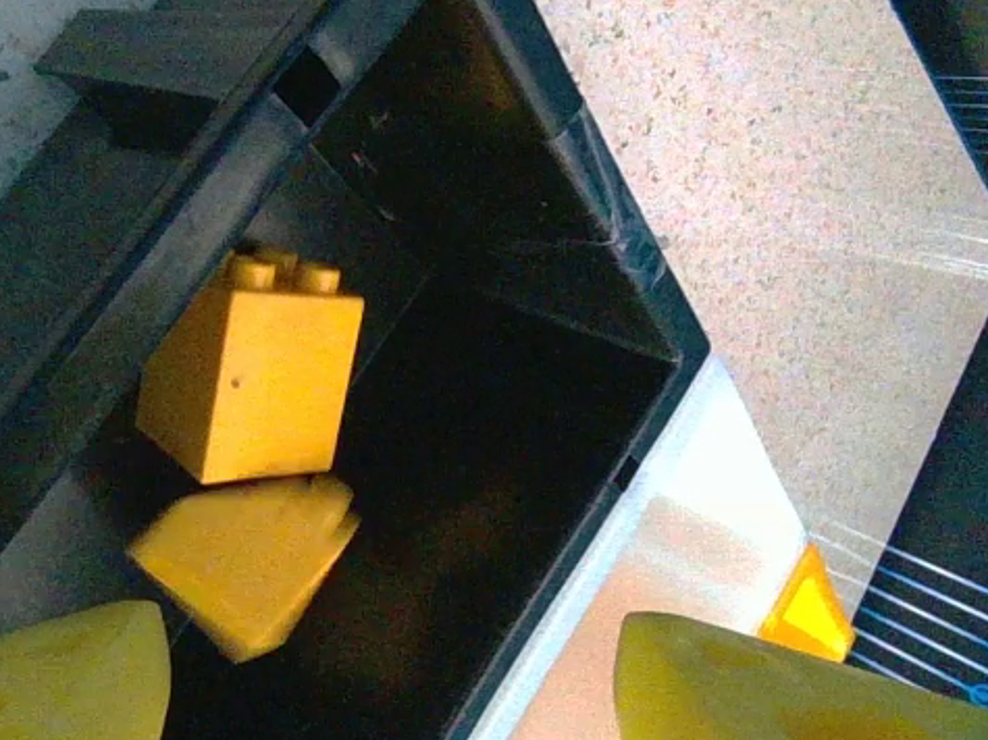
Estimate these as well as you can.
what's the side-to-side gap from the fingers to the yellow lego at (246, 551)
(Unit: m) Tell me briefly.
I'd say 0.028 m left.
How far ahead of the fingertips, in the direction they point, is the yellow lego at (246, 551) (m)? Tell me briefly.
I'd say 0.057 m.
